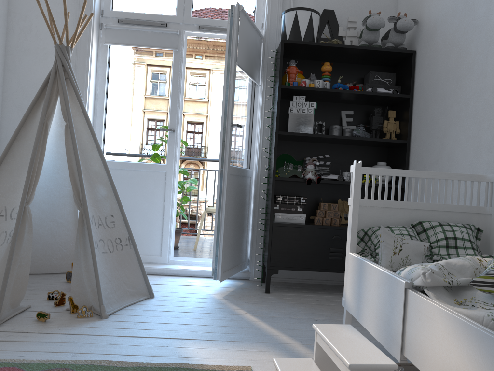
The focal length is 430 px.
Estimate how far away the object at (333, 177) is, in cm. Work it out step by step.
Endpoints: (320, 177), (350, 176)
Physical size ≈ 20.5 cm
Apparent size = √((350 − 320)² + (177 − 176)²) = 30 px
Distance = focal length × physical size / apparent size = 430 × 20.5 / 30 = 293.8 cm
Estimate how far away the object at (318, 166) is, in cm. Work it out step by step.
Endpoints: (301, 174), (330, 174)
Physical size ≈ 20.9 cm
Apparent size = 330 − 301 = 29 px
Distance = focal length × physical size / apparent size = 430 × 20.9 / 29 = 309.9 cm
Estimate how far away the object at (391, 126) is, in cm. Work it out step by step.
Endpoints: (388, 110), (393, 139)
Physical size ≈ 20.6 cm
Apparent size = √((393 − 388)² + (139 − 110)²) = 29 px
Distance = focal length × physical size / apparent size = 430 × 20.6 / 29 = 305.4 cm
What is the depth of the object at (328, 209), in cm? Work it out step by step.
Endpoints: (310, 216), (348, 216)
Physical size ≈ 27.4 cm
Apparent size = 348 − 310 = 38 px
Distance = focal length × physical size / apparent size = 430 × 27.4 / 38 = 310.1 cm
